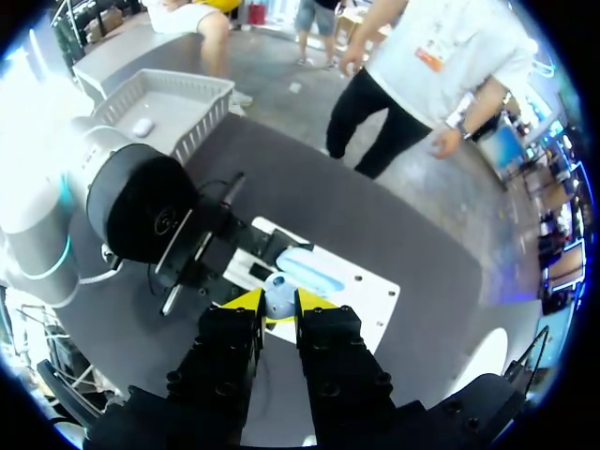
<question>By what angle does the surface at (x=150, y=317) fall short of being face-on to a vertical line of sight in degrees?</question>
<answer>about 0 deg</answer>
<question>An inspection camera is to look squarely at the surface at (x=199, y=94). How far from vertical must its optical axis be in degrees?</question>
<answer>about 86 deg</answer>
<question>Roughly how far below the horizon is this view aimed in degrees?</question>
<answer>about 71 deg</answer>
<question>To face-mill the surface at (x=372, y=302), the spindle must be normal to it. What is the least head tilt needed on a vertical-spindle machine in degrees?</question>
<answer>about 1 deg</answer>
